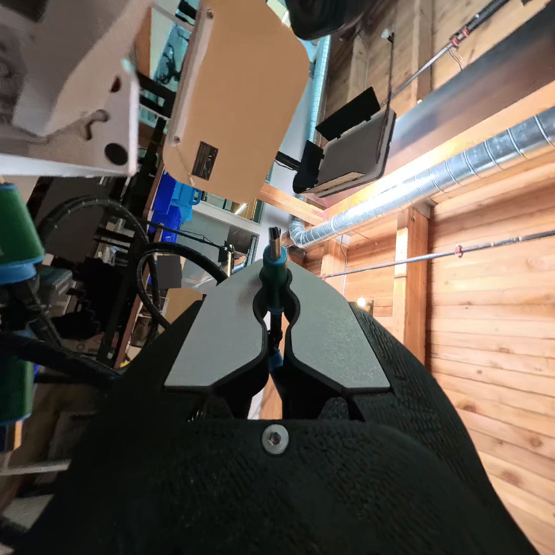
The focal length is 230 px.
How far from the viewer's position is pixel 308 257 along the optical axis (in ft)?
15.170

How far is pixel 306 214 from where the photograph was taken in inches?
134.24

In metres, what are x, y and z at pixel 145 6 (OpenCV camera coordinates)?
(-0.034, -0.071, 0.061)

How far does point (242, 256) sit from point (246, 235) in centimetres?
53.3

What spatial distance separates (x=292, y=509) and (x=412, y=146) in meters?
2.899

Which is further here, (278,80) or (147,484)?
(278,80)

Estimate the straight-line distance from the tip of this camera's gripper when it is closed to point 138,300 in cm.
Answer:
160.5

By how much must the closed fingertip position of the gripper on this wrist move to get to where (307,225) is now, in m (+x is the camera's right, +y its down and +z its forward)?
(0.511, -0.870, 3.755)

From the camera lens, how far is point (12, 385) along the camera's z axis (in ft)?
0.274

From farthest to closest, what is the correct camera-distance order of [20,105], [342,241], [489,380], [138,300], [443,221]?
[342,241] → [443,221] → [489,380] → [138,300] → [20,105]

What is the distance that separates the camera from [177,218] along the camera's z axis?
80.57 inches

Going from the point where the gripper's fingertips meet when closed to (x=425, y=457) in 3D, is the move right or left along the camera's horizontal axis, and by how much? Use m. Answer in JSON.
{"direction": "right", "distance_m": 0.031}

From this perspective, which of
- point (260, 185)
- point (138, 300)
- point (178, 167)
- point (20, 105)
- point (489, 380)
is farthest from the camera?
point (489, 380)

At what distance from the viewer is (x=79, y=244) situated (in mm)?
481

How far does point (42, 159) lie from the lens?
0.231 ft

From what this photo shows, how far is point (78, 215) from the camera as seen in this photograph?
18.93 inches

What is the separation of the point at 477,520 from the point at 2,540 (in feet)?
0.672

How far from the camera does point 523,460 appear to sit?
1631 mm

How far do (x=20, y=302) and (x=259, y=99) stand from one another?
55.5 cm

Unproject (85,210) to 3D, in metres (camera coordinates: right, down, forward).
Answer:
(-0.404, -0.142, 0.490)

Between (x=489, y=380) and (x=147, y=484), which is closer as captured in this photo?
(x=147, y=484)

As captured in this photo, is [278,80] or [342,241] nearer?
[278,80]

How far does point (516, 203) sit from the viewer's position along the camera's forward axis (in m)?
2.016

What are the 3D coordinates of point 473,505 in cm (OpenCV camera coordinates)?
(3.5, 4.1, 4.2)

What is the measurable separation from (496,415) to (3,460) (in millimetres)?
4877

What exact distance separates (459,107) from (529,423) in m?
2.408

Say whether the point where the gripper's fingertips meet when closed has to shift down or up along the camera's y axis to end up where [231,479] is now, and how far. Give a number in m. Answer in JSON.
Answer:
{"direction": "down", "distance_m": 0.046}
